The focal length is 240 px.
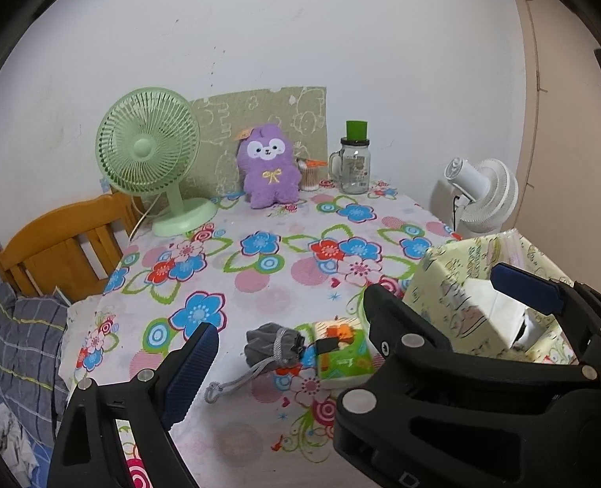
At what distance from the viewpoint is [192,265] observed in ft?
1.274

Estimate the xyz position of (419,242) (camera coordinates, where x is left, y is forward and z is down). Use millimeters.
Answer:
(-216, 406, -5)

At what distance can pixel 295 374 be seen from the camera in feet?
0.728

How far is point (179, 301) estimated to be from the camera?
1.040 feet

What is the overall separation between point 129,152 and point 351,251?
43.0 centimetres

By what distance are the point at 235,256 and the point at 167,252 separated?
158mm

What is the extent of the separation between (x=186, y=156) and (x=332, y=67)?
1.498 ft

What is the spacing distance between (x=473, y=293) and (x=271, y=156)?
1.584ft

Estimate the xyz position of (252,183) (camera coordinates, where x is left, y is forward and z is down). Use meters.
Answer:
(0.110, 0.537, -0.138)

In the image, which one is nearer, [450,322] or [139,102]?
[450,322]

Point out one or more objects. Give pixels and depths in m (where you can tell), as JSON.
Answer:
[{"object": "mint-green desk fan", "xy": [149, 157], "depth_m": 0.350}, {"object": "white fan", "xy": [481, 192], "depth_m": 0.635}, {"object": "clear glass mug jar", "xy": [354, 169]}, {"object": "green patterned sheet", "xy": [261, 117], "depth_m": 0.574}, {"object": "wooden chair", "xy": [64, 243]}, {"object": "counter", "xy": [265, 294], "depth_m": 0.323}]

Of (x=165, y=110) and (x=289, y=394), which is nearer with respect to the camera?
(x=289, y=394)

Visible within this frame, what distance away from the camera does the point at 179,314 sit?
0.297 m

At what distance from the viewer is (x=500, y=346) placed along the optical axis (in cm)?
12.1

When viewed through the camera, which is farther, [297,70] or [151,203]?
[151,203]

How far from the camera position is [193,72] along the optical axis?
1.501 feet

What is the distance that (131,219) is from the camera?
56.5 centimetres

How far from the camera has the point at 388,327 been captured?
78 millimetres
